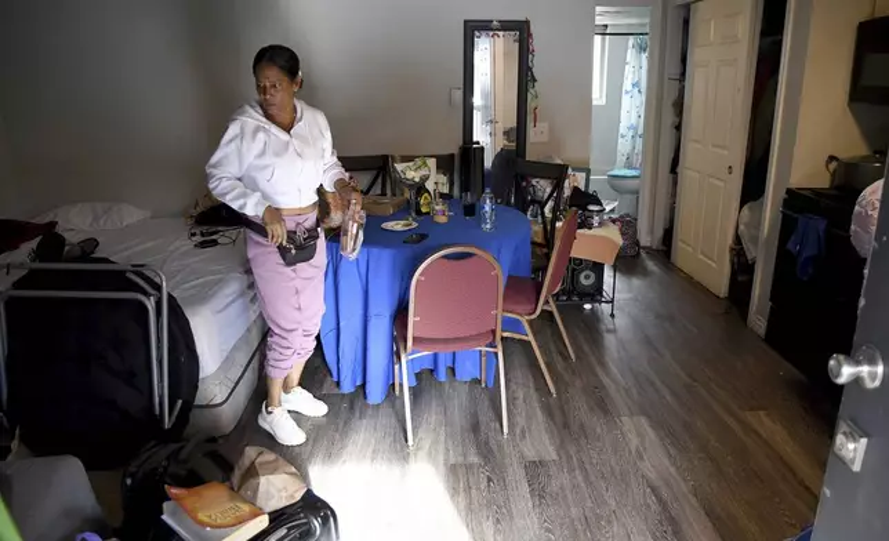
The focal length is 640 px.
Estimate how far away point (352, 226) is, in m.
2.545
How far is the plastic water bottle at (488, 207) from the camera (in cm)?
299.9
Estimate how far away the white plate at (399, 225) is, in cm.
296.5
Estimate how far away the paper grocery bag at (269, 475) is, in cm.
182.7
